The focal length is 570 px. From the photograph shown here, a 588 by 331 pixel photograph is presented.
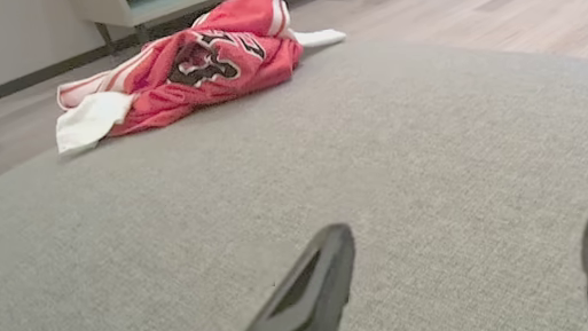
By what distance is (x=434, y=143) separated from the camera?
32.4 centimetres

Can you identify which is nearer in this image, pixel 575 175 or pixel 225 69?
pixel 575 175

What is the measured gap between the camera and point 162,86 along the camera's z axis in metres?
0.502

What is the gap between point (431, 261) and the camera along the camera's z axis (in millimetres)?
237

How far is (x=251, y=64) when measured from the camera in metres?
0.474

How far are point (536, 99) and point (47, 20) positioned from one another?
2170 mm

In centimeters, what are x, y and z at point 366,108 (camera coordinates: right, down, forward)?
(5.0, -4.0, 40.0)

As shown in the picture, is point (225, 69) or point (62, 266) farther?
point (225, 69)

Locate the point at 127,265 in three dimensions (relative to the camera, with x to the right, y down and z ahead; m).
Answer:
(-0.083, 0.052, 0.326)

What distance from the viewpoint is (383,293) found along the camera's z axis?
23.2 centimetres

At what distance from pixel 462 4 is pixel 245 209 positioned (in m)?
1.789

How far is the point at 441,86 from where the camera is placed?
1.331ft

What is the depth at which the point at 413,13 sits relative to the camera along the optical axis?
6.380 ft

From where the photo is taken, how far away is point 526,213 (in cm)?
24.0

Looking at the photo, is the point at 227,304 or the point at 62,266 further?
the point at 62,266

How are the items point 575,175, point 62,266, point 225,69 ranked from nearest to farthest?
point 575,175 → point 62,266 → point 225,69

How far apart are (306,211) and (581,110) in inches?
6.80

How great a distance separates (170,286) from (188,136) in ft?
0.590

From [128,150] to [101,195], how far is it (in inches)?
2.55

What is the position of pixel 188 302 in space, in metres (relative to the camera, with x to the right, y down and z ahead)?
(-0.046, 0.063, 0.279)

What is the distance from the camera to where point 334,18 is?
2.108 meters

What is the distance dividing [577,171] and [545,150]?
0.029 meters

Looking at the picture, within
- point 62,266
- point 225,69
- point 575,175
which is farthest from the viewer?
point 225,69
